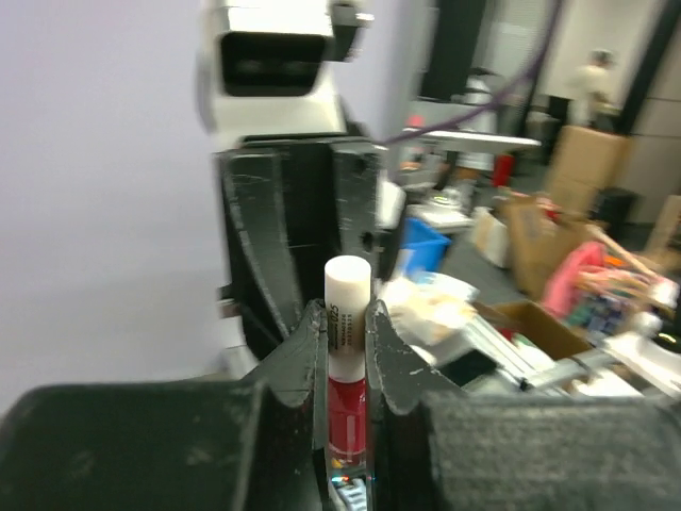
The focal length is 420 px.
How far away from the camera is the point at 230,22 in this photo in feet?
0.445

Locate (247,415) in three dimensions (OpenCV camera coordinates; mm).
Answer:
(-10, 16, 42)

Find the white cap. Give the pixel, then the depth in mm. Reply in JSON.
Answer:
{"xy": [347, 302], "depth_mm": 127}

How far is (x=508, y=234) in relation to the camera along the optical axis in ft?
9.277

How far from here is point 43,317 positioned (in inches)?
24.33

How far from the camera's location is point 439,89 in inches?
32.54

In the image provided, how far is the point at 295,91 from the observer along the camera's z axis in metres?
0.175

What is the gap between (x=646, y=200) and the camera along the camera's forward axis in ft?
12.680

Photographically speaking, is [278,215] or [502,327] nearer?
[278,215]

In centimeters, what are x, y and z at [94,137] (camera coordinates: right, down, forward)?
(-33.6, -15.8, 54.9)

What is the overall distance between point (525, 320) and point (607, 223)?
8.197ft

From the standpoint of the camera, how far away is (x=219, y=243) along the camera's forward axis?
2.257ft

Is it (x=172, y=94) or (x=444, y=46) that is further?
(x=444, y=46)

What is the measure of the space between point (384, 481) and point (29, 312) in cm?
72.3

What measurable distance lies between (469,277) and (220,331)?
230.9 cm

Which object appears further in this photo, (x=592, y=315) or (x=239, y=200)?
(x=592, y=315)

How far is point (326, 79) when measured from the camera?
0.181 metres

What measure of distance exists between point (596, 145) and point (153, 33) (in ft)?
12.617
